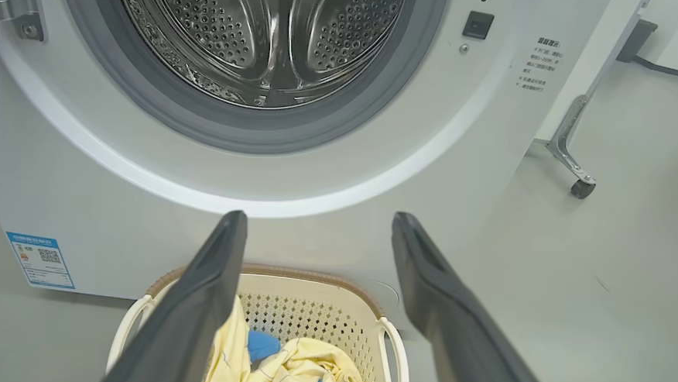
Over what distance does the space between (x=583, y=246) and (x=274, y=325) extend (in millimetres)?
764

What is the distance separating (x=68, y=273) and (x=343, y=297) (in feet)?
1.21

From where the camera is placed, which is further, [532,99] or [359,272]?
[359,272]

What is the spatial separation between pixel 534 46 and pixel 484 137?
94 mm

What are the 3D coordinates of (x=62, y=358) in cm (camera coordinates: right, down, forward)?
(-36.0, 21.9, 47.9)

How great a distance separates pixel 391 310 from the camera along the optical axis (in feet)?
1.83

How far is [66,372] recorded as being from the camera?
1.536 feet

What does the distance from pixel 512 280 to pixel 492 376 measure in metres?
0.79

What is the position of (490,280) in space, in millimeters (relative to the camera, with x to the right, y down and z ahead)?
(292, 174, 762)

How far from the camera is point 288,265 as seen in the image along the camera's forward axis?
495 mm

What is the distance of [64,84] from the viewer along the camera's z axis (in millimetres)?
344

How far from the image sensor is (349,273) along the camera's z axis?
506mm

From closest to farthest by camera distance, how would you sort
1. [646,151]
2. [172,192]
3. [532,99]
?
[532,99], [172,192], [646,151]

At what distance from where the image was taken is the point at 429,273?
86 mm

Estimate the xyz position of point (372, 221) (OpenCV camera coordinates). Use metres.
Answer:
(0.039, 0.036, 0.449)

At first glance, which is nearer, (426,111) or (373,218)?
(426,111)

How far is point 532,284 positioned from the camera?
2.554ft

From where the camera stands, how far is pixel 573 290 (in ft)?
2.59

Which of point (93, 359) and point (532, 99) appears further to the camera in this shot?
point (93, 359)

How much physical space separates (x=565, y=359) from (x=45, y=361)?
77.5 centimetres

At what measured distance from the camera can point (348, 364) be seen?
0.48 meters

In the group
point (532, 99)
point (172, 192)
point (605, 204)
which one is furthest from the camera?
point (605, 204)

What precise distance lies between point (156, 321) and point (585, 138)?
1684 millimetres
